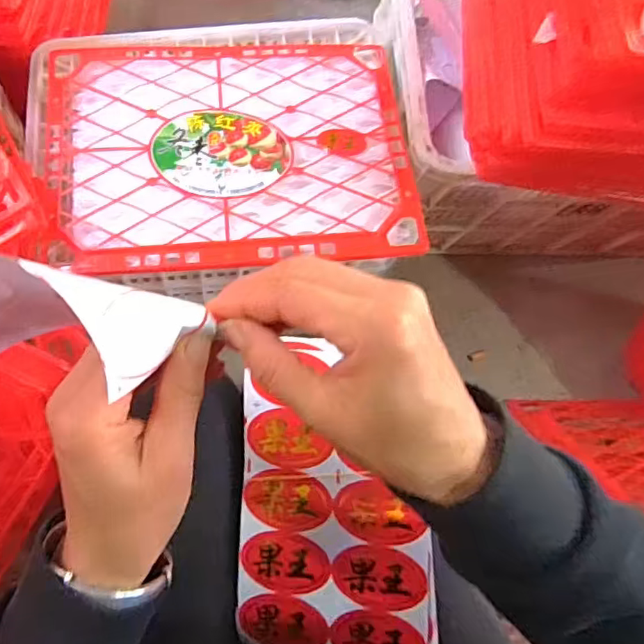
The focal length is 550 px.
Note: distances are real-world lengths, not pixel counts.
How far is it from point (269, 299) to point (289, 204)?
38.4cm

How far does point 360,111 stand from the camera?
0.64 meters

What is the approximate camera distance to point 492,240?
2.981 ft

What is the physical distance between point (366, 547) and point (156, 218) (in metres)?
0.38

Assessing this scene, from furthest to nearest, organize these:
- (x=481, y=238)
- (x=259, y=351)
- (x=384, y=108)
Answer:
(x=481, y=238), (x=384, y=108), (x=259, y=351)

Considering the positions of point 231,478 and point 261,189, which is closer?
point 231,478

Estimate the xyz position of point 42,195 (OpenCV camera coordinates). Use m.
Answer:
(-0.317, -0.143, 0.563)

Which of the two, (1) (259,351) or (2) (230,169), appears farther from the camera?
(2) (230,169)

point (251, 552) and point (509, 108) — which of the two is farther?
point (509, 108)

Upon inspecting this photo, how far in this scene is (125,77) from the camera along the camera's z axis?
23.40 inches

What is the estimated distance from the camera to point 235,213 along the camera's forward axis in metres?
0.59

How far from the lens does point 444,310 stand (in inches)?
36.89

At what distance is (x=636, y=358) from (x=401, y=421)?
0.80 m

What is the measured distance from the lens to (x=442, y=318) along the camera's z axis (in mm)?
935

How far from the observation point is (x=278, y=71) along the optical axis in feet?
2.10

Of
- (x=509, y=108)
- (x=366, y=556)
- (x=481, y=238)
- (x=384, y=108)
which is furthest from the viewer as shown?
(x=481, y=238)

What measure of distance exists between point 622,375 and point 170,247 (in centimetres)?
71.5

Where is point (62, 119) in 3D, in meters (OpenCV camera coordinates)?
(-0.314, -0.246, 0.598)

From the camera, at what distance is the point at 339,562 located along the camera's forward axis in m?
0.39

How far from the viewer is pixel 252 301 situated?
237 millimetres

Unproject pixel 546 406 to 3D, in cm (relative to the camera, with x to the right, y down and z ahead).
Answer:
(32.2, 11.5, 94.5)

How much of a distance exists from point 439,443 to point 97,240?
45.7 cm

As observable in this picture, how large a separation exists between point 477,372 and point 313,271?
29.55 inches
